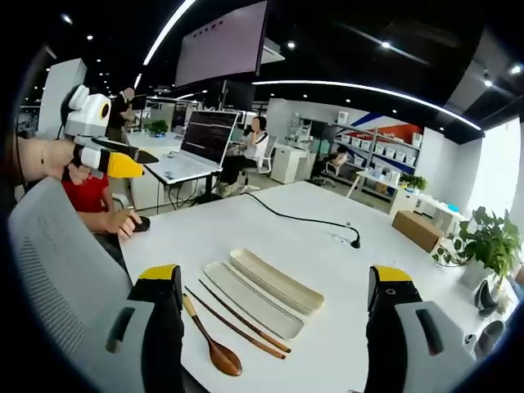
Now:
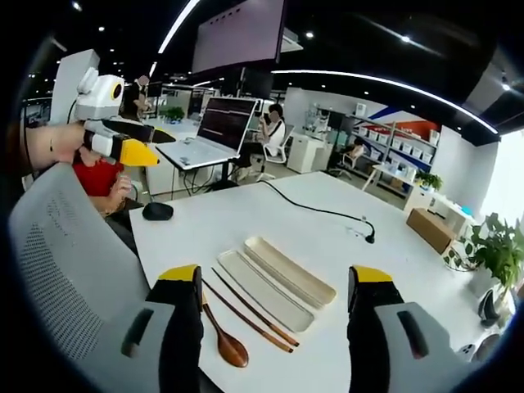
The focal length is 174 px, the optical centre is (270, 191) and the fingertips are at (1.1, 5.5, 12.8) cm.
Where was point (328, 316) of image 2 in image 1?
[317, 321]
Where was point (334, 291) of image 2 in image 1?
[322, 296]
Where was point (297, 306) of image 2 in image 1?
[286, 313]
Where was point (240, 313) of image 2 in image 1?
[229, 322]
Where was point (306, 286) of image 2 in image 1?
[293, 294]
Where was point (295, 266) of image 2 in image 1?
[282, 275]
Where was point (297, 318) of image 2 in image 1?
[286, 324]
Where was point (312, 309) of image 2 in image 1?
[301, 315]
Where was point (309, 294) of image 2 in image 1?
[296, 301]
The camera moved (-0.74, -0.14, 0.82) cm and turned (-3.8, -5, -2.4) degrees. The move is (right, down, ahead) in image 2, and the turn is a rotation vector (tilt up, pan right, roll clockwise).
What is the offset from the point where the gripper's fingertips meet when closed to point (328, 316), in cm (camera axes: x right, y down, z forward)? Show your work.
In image 1: (317, 321)
Lens distortion: too large to triangulate
Depth by eye ≈ 26.0 cm
Right of the camera ≈ 11.5 cm
Down from the camera ≈ 24.4 cm
Offset = (right, down, depth) - fingertips = (11.5, 24.4, 26.0) - (1.1, 5.5, 12.8) = (10.4, 18.9, 13.2) cm
Is that point where the fingertips would close? no
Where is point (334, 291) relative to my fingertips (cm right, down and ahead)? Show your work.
In image 1: (322, 296)
Lens distortion: too large to triangulate
Depth by eye ≈ 29.7 cm
Right of the camera ≈ 13.2 cm
Down from the camera ≈ 20.5 cm
Offset = (right, down, depth) - fingertips = (13.2, 20.5, 29.7) - (1.1, 5.5, 12.8) = (12.1, 15.0, 16.9) cm
Is that point where the fingertips would close? no
